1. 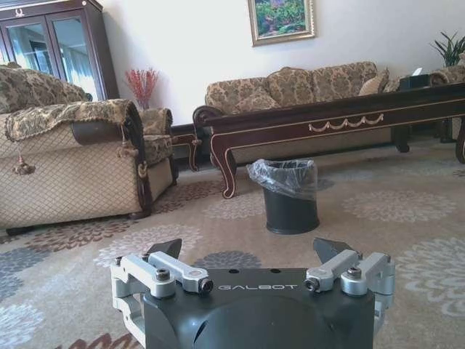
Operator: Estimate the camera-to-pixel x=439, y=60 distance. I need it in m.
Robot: 3.61
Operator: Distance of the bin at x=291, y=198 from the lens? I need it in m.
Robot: 1.12
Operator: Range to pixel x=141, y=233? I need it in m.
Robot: 1.41
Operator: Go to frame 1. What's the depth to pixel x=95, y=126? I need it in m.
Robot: 1.40
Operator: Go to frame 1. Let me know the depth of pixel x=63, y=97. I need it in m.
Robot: 2.00
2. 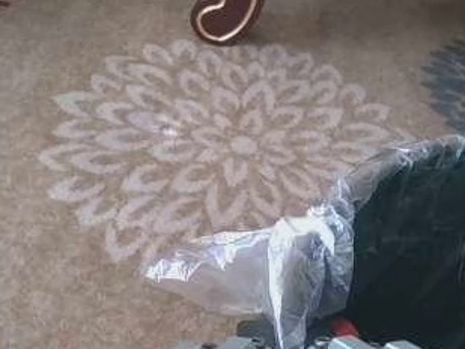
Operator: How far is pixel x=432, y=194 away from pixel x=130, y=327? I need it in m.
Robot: 0.38
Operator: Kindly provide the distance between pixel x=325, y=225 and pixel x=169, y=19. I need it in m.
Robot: 0.74
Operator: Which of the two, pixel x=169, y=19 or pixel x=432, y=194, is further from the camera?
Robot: pixel x=169, y=19
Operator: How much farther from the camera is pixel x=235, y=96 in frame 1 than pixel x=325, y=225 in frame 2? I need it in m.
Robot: 3.23
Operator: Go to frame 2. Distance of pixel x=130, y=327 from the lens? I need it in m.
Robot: 0.53
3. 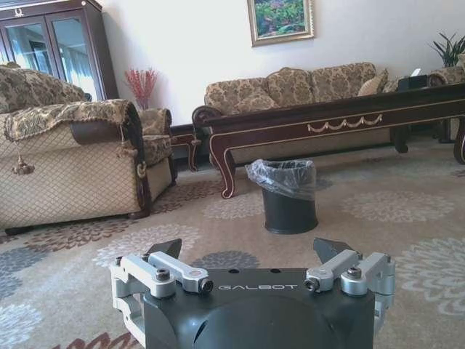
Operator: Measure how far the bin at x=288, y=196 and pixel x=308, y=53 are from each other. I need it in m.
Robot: 3.11
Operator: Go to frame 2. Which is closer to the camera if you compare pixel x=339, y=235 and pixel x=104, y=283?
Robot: pixel x=339, y=235
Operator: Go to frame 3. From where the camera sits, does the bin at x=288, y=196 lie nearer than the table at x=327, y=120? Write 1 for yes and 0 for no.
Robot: 1
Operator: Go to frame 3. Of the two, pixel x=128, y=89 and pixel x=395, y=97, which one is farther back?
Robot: pixel x=128, y=89
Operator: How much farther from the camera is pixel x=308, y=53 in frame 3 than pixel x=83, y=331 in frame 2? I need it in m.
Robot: 3.11
